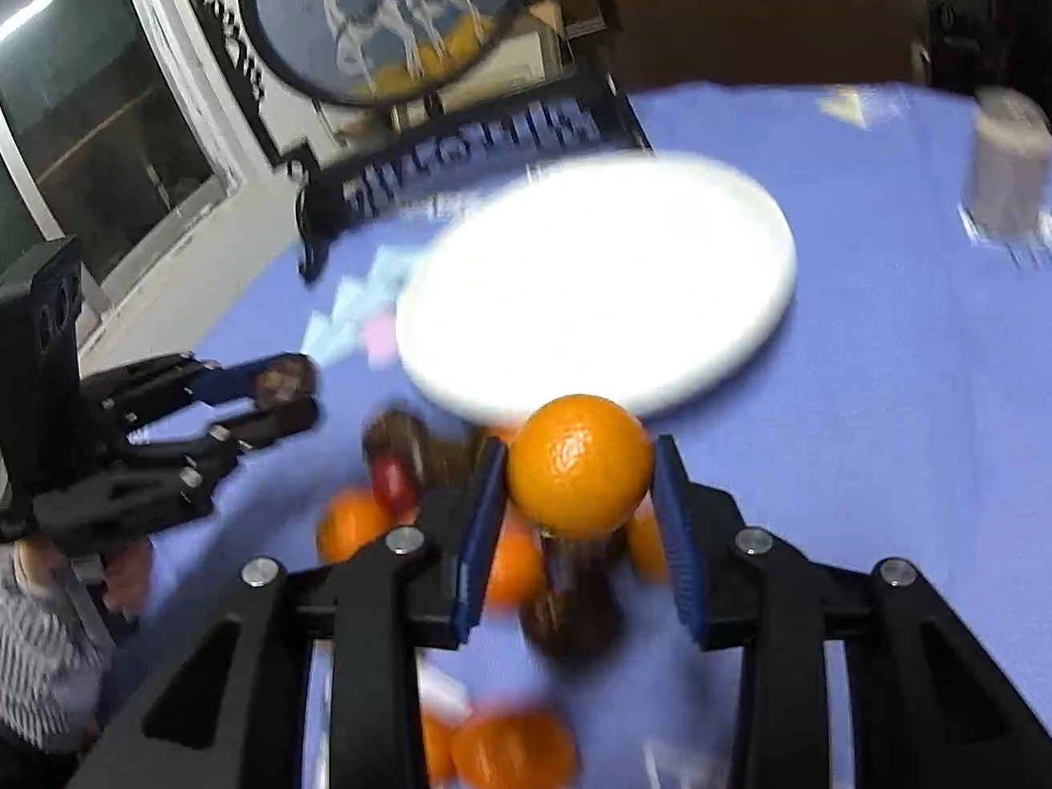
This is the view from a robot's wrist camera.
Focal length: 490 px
To grasp the orange, what opening width is needed in inches? Just the number. 1.3
Tell me the distance between the camera and the orange. Measure in inches. Just the number. 4.2
